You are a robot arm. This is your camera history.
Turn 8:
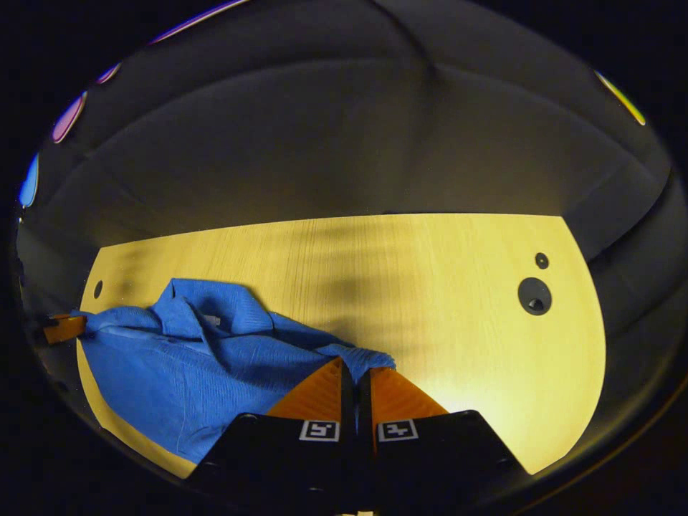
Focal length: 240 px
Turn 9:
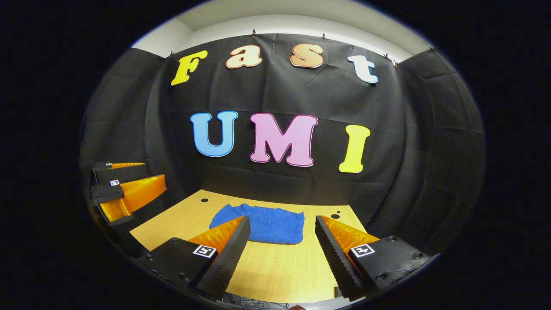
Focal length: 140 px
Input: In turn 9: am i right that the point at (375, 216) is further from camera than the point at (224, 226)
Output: yep
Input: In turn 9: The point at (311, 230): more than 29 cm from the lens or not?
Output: yep
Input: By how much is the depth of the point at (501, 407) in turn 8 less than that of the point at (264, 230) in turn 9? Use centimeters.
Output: 43
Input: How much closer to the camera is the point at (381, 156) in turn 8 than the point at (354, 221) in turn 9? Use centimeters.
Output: 44
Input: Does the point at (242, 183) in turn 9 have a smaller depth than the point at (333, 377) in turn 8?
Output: nope
